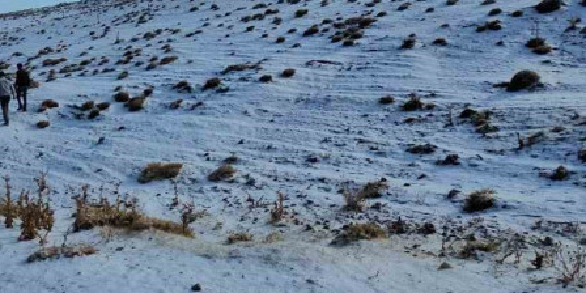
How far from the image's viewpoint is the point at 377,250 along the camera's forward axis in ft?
23.4

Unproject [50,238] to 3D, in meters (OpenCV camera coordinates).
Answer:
(-3.53, 1.35, 7.08)

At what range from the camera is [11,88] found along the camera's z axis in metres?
16.9

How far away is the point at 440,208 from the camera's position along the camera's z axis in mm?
9408

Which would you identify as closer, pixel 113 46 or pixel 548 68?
pixel 548 68

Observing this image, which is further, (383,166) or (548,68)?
(548,68)

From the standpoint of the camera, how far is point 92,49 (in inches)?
1272

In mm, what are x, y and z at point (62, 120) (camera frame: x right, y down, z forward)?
(-8196, -916, 17344)

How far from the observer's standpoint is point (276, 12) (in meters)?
32.2

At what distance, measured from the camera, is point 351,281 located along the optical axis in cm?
594

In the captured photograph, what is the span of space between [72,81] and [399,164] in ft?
56.6

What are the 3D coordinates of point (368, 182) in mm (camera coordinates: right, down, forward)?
(1435, 720, 10783)

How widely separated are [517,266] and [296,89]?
12.0m

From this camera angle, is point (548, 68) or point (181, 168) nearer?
point (181, 168)

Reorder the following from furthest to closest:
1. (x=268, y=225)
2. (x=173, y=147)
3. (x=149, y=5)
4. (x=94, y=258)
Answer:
(x=149, y=5)
(x=173, y=147)
(x=268, y=225)
(x=94, y=258)

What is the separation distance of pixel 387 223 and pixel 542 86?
29.0ft

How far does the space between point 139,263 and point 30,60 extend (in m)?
31.1

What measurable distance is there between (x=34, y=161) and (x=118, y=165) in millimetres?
2741

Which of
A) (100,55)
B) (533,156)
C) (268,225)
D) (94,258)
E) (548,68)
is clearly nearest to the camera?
(94,258)

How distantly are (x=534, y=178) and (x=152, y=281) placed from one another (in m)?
7.79

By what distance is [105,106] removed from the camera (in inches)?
714

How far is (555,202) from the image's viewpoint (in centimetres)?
930

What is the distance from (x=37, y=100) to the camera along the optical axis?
1968 cm
